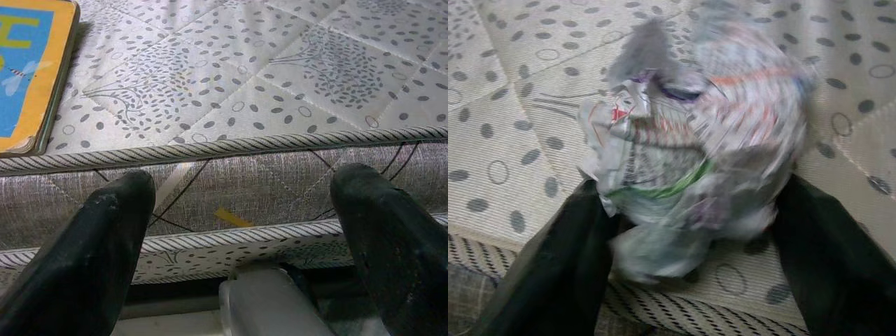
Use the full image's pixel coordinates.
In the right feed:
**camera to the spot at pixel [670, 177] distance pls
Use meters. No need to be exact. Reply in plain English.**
In this image, the depth of the spot at pixel [670, 177] is roughly 0.07m.

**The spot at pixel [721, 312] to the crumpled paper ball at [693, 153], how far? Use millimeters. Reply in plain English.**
The spot at pixel [721, 312] and the crumpled paper ball at [693, 153] sit about 45mm from each other.

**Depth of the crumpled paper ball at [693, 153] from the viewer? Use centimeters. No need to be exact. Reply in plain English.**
In this image, the depth of the crumpled paper ball at [693, 153] is roughly 8cm.

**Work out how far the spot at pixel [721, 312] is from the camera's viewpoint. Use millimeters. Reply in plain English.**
Relative to the camera, the spot at pixel [721, 312] sits at a depth of 80mm.

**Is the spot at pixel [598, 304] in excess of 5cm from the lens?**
yes

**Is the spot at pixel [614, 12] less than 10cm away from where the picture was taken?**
no

